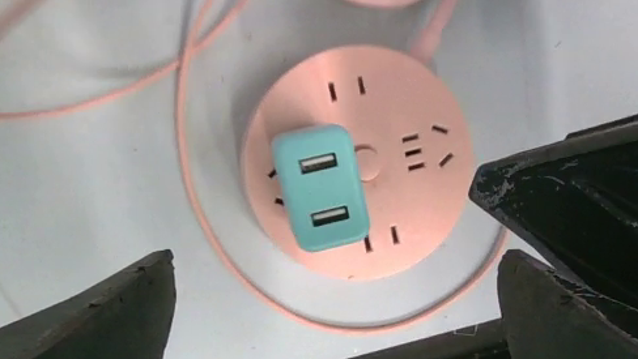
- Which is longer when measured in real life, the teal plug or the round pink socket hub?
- the round pink socket hub
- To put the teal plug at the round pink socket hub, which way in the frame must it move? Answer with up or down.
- up
